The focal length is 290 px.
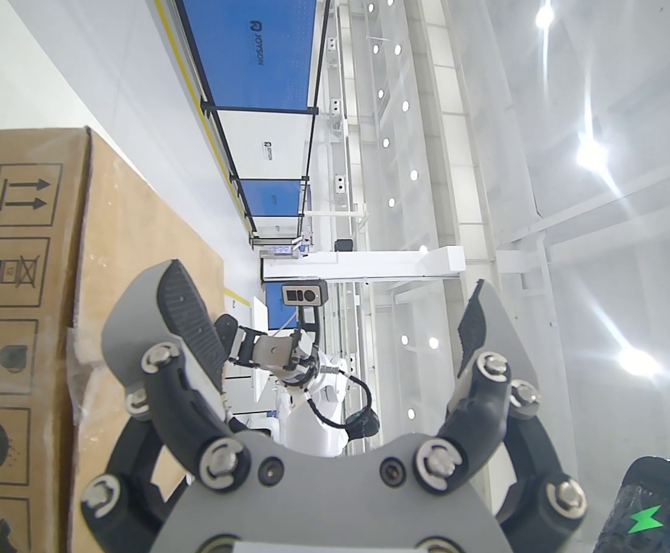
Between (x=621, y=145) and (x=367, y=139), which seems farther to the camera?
(x=367, y=139)

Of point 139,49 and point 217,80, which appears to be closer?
point 139,49

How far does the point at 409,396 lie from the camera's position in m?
6.40

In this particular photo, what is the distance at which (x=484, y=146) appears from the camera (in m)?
5.18

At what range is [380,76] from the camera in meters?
6.88

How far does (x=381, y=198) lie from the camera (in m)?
7.06

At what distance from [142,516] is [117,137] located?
191.7 centimetres

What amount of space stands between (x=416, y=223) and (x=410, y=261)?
0.84 metres

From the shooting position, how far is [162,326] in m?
0.08

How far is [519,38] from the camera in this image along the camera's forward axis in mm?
4243

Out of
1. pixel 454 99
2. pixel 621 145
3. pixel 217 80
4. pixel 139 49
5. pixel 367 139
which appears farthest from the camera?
pixel 367 139

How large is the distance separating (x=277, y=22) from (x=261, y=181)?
2276mm

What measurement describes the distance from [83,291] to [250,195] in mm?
4731

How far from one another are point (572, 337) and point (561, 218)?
1.67 meters

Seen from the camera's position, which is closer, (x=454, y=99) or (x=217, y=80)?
(x=217, y=80)

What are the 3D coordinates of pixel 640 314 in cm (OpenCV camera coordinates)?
(348.6, 44.6, 310.6)

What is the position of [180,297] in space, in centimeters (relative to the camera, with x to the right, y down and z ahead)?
(-5.3, 0.7, 9.9)

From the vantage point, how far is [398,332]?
678.0 centimetres

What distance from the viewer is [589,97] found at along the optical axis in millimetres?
3480

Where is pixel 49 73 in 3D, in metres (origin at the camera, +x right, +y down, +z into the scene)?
(-0.313, -0.221, 0.280)

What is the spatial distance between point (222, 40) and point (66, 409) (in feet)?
9.31

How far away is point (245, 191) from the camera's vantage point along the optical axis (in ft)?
14.33

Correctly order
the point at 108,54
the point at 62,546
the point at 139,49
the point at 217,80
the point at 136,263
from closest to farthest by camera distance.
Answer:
the point at 62,546, the point at 136,263, the point at 108,54, the point at 139,49, the point at 217,80
